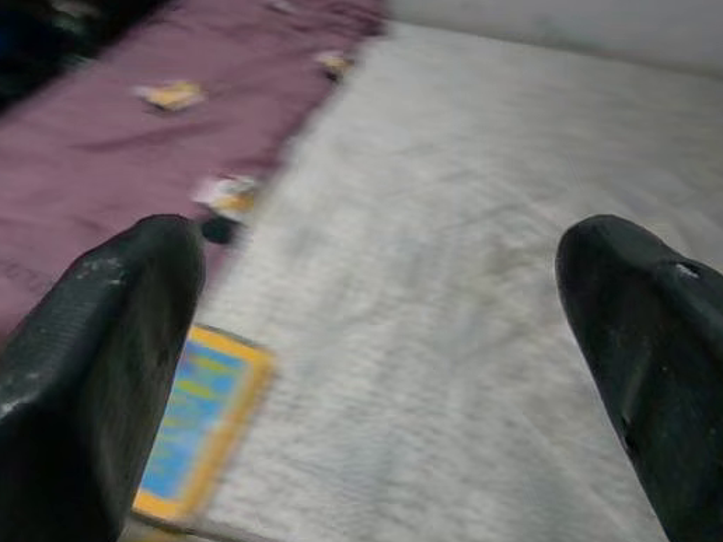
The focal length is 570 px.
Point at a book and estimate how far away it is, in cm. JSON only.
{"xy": [196, 415], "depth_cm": 47.7}
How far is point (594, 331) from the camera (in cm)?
9.1
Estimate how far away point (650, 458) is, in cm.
7.6
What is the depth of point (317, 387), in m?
0.530
